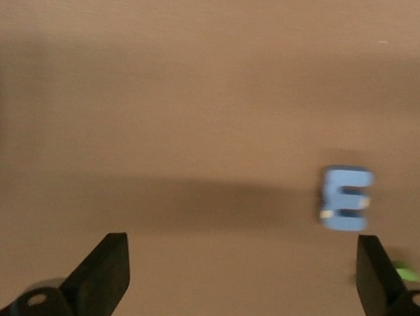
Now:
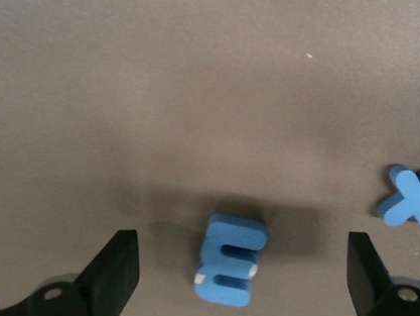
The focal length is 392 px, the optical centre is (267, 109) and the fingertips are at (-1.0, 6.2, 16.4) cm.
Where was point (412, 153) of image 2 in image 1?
out of view
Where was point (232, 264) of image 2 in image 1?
[348, 199]
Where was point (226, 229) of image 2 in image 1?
[338, 175]
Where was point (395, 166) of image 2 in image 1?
out of view
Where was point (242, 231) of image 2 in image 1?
[351, 174]
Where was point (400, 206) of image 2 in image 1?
out of view
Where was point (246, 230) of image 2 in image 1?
[354, 173]
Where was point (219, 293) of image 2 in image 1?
[340, 222]
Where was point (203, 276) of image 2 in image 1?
[327, 211]
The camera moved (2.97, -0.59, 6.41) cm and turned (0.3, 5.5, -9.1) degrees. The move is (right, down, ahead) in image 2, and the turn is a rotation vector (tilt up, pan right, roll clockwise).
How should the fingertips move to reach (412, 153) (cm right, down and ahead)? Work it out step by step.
Same point in image 1: out of view, so can't triangulate
Depth by eye ≈ 15.8 cm
Right of the camera = (x - centre x) * depth / focal length = (412 - 267) * 15.8 / 392 = 5.8 cm
Down from the camera = (y - centre y) * depth / focal length = (153 - 109) * 15.8 / 392 = 1.8 cm
Offset = (right, down, depth) - fingertips = (5.8, 1.8, 15.8) - (-1.0, 6.2, 16.4) = (6.8, -4.4, -0.6) cm
Between the fingers? no
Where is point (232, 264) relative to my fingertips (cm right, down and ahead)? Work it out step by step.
Same point in image 1: (348, 199)
Lens distortion: small
With the camera's turn undone = (348, 199) rotated by (-0.3, -5.5, 9.1) degrees = (295, 209)
Shift in x = 295 - 232 = 63 px
Pixels from centre = 295 - 267 = 28 px
Depth = (focal length * move right - pixels from centre * move ahead) / shift = (392 * 2.97 - 28 * 6.41) / 63 = (1164.24 - 179.48) / 63 = 984.76 / 63 = 15.6 cm
Right of the camera = (x - centre x) * depth / focal length = (232 - 267) * 15.6 / 392 = -1.4 cm
Down from the camera = (y - centre y) * depth / focal length = (264 - 109) * 15.6 / 392 = 6.2 cm
Offset = (right, down, depth) - fingertips = (-1.4, 6.2, 15.6) - (-1.0, 6.2, 16.4) = (-0.4, 0.0, -0.8) cm
Between the fingers? yes
